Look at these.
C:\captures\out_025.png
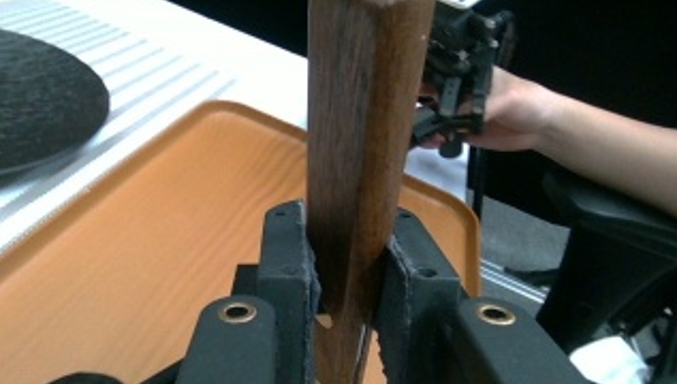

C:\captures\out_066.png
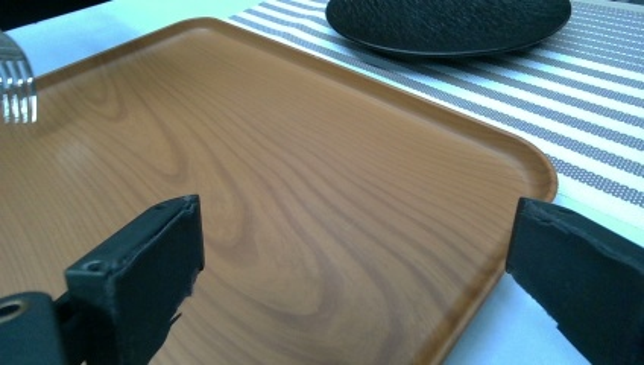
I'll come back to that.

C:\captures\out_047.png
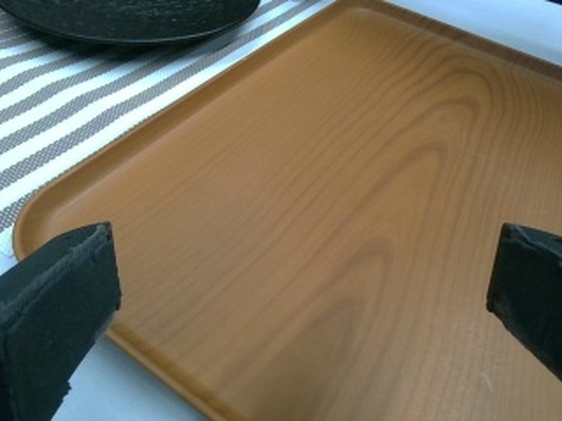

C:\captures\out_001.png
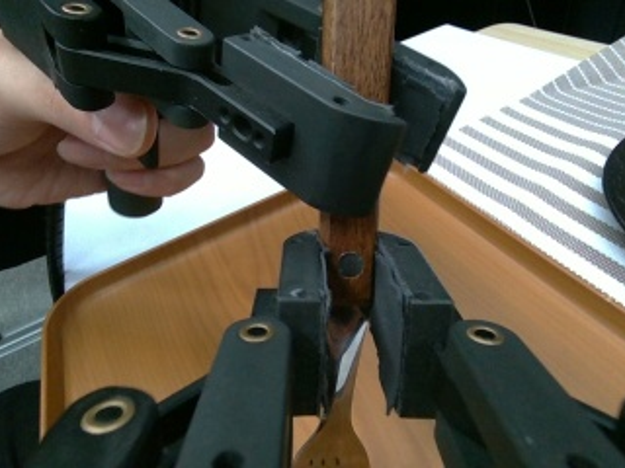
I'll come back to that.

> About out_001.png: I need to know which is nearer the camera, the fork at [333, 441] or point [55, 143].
the fork at [333, 441]
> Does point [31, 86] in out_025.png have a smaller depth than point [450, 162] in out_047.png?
no
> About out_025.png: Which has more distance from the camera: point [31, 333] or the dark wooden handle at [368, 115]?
point [31, 333]
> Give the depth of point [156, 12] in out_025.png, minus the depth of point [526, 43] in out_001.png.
98mm
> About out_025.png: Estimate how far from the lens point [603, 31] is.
898mm
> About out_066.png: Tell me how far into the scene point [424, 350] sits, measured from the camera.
124mm
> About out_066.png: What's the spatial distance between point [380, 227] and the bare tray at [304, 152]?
71mm
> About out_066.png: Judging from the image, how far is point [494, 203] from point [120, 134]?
250mm
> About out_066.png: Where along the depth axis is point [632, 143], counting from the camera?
191mm
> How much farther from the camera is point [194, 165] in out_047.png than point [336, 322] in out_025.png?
111mm
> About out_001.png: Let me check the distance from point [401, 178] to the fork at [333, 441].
250mm
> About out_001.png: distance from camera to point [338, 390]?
86mm
